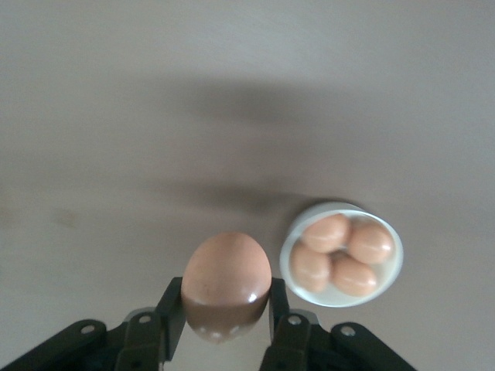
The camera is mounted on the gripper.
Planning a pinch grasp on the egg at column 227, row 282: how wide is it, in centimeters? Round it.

4 cm

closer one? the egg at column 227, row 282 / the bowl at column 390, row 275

the egg

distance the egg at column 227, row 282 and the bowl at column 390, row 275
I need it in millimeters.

239 mm

